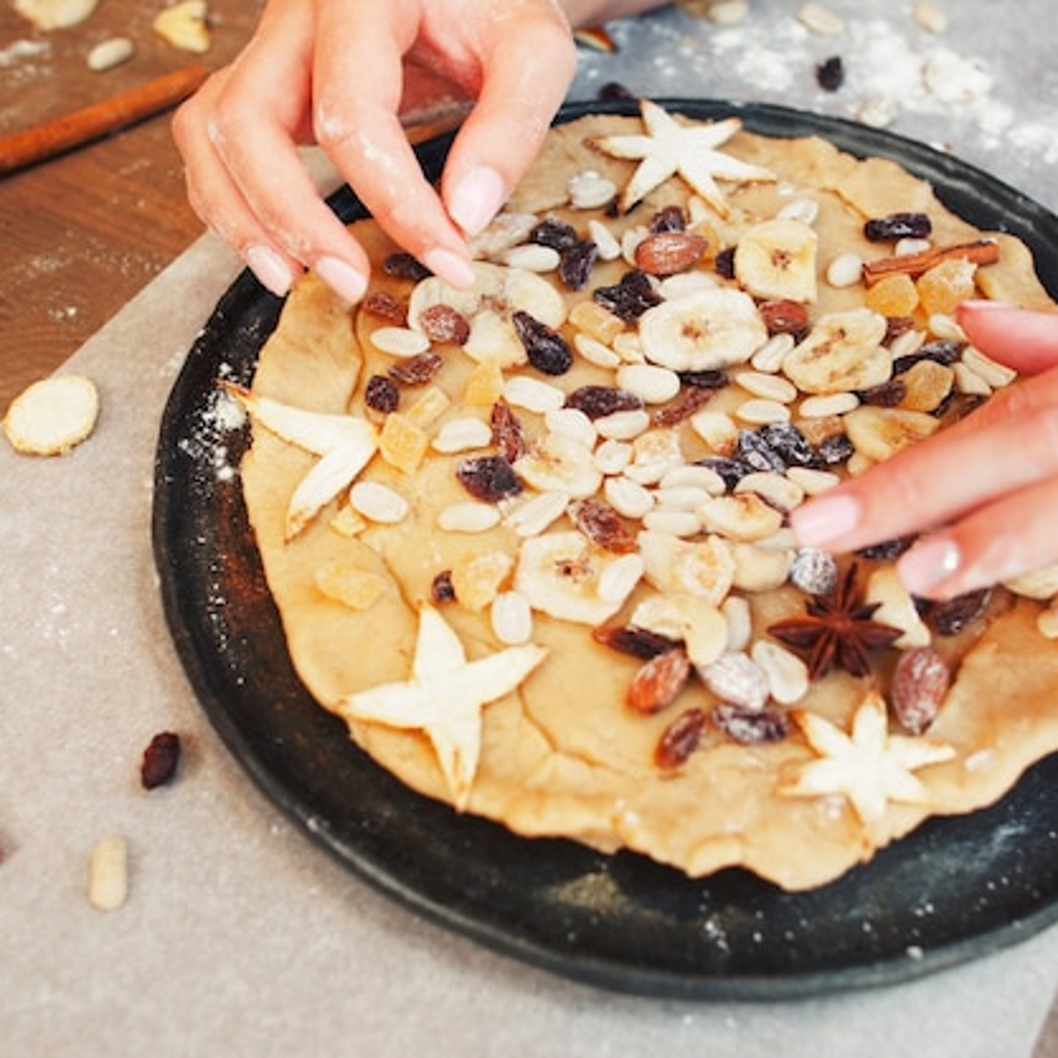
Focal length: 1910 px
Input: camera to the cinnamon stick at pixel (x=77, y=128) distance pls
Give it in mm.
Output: about 644 millimetres
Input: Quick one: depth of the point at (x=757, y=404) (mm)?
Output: about 514 millimetres
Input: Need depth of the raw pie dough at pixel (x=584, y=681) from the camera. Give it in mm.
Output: about 462 millimetres
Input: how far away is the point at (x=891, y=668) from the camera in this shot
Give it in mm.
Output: about 466 millimetres
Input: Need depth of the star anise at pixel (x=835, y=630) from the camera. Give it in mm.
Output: about 462 millimetres
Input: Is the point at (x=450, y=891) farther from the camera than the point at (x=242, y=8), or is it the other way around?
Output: the point at (x=242, y=8)
